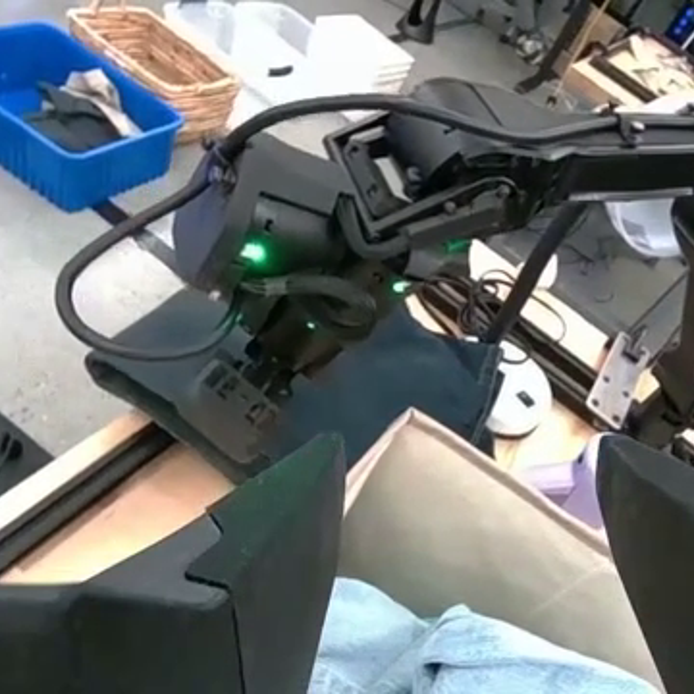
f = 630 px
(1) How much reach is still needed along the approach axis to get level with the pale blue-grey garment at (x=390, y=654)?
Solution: 5.8 in.
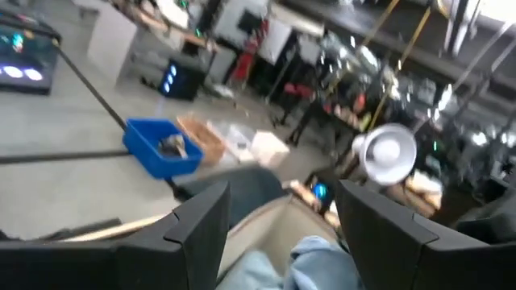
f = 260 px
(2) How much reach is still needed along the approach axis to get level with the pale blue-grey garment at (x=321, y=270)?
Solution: 4.9 in.
